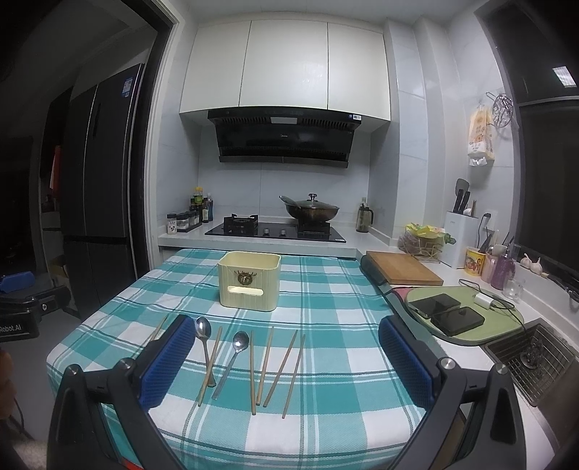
Please identify which of the surface at (137, 368) and the surface at (162, 82) is nearest the camera.
Answer:
The surface at (137, 368).
As seen in the photo, which lies farther from the camera: the surface at (346, 363) or the surface at (161, 259)?
Answer:
The surface at (161, 259).
Which of the surface at (252, 167) and the surface at (147, 258) is at the front, depth-wise?
Answer:
The surface at (147, 258).
need distance the surface at (161, 259) to the surface at (147, 258)
Answer:
0.092 m.
Tell me the distance between the camera and the surface at (124, 195).
Answer:
0.937 m.
